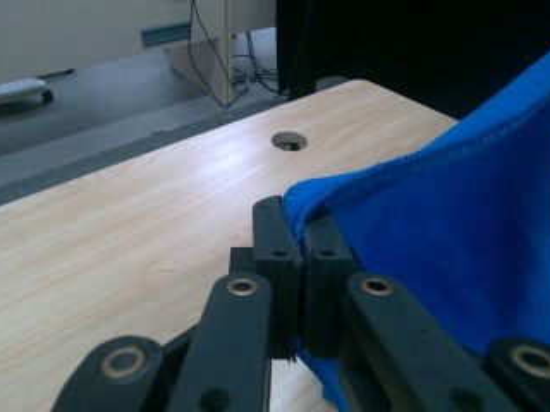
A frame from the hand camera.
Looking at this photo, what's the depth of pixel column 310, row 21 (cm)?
140.4
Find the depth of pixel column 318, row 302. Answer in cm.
8.0
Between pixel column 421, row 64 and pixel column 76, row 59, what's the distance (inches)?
48.0
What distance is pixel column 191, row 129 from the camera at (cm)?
159.3
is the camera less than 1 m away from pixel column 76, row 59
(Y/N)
N
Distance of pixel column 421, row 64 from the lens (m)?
1.297
